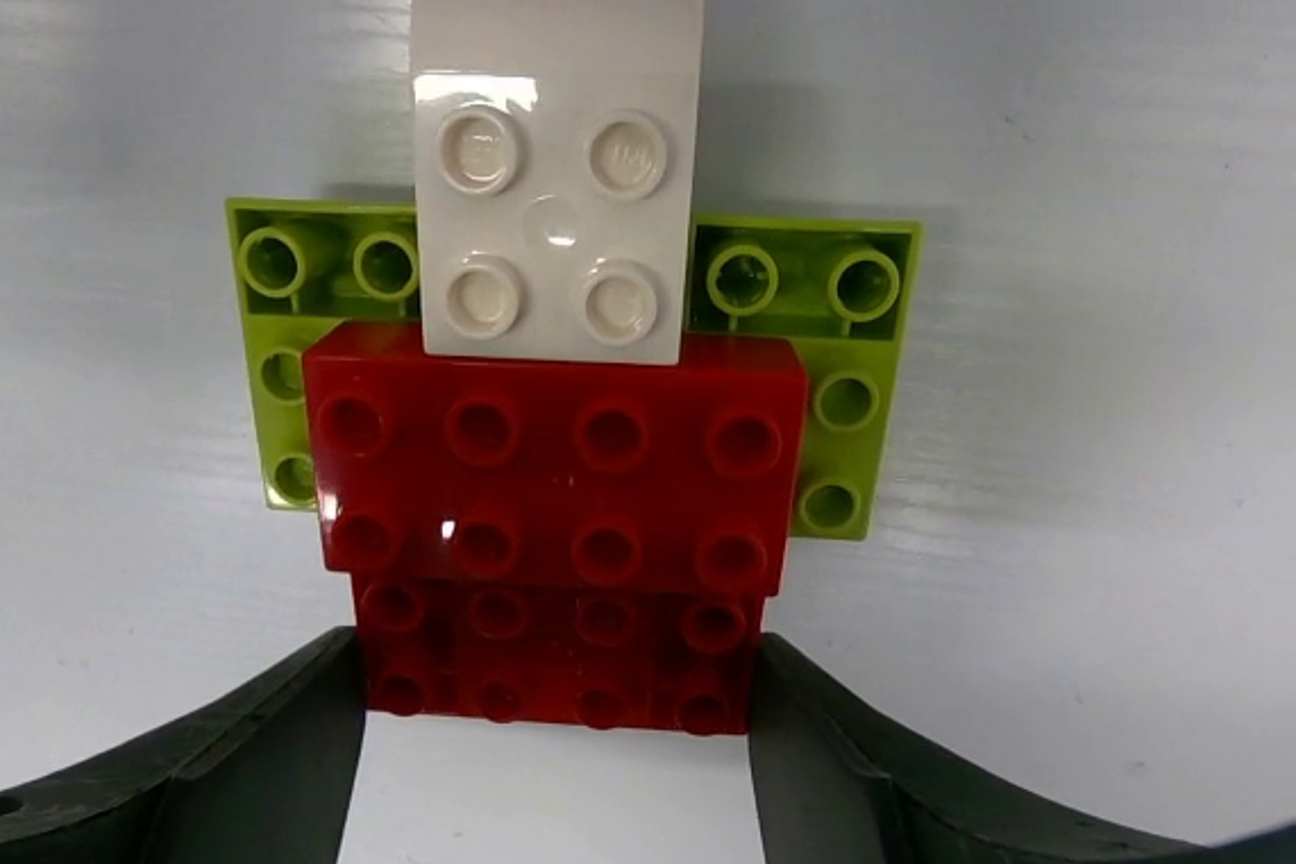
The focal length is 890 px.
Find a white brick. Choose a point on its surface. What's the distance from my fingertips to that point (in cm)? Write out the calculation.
Where the fingertips would meet: pixel (554, 652), depth ~ 14.9 cm
White brick: pixel (554, 207), depth ~ 10.1 cm
Ahead = object depth - fingertip depth = 10.1 - 14.9 = -4.8 cm
Right of the fingertips ~ 0.2 cm
Down from the fingertips ~ -5.7 cm
Distance = sqrt(ahead**2 + right**2 + down**2) = sqrt((-4.8)**2 + 0.2**2 + (-5.7)**2) = 7.5 cm
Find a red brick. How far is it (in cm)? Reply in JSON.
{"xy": [548, 454], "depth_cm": 11.4}
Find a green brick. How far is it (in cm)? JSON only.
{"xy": [307, 259], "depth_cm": 12.2}
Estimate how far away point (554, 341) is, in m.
0.108
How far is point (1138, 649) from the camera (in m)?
0.183
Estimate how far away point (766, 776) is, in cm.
13.0
